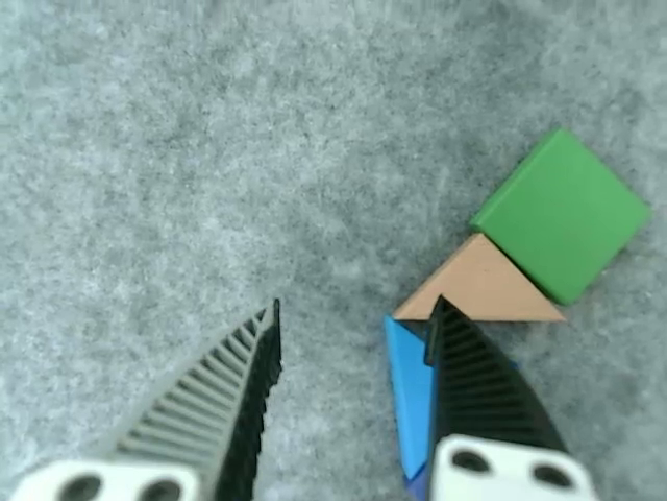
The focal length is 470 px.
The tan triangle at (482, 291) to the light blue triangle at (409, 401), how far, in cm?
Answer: 3.7cm
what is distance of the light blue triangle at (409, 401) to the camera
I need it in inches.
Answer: 5.3in
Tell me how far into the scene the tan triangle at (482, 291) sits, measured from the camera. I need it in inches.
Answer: 5.1in
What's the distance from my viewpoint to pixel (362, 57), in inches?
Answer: 5.3in
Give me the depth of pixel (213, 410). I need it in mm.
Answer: 83mm
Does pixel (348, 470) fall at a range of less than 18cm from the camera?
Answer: yes
